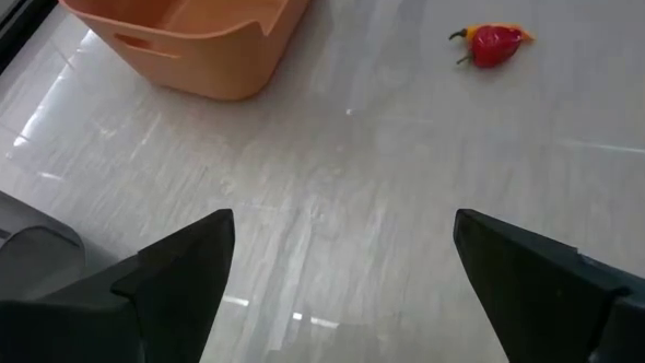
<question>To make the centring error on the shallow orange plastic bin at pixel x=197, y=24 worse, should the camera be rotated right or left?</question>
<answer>Right</answer>
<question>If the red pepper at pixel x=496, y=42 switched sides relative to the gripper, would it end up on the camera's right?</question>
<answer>No</answer>
